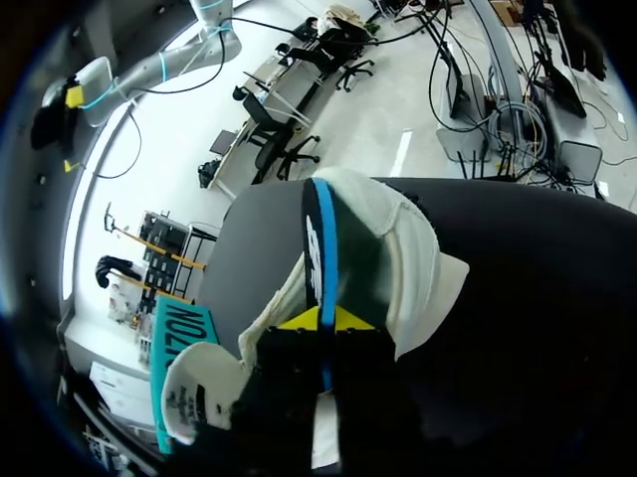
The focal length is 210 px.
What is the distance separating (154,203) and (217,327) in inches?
112.36

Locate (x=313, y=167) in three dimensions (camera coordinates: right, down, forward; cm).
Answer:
(-10.3, -68.3, 208.1)

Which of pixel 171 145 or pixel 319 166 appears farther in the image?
pixel 171 145

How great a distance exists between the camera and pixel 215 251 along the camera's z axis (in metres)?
0.661

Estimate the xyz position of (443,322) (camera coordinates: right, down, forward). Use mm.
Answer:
(90, 66, 128)

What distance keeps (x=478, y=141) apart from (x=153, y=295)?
348.4cm

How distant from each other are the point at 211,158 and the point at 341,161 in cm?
205.4

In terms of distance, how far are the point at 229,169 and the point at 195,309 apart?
2.847m

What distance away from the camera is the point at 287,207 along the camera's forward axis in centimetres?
38.1

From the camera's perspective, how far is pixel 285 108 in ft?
9.260

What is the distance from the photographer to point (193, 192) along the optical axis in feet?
8.434

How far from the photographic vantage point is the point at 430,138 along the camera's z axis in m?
1.130

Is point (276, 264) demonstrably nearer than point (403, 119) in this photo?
Yes

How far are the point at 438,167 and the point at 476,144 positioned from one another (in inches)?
15.61

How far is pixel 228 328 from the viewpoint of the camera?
1.243 feet

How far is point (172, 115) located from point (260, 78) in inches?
60.40

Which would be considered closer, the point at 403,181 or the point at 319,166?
the point at 403,181

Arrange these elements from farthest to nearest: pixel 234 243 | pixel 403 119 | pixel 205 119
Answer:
pixel 205 119
pixel 403 119
pixel 234 243

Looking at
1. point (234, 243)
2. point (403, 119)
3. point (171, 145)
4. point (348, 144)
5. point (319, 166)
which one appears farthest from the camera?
point (171, 145)

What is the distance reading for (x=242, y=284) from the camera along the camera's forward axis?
39.9cm

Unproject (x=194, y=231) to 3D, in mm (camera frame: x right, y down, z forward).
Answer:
(-1734, -38, 2455)

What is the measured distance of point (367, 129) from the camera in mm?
1679

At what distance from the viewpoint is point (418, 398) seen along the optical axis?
0.111m
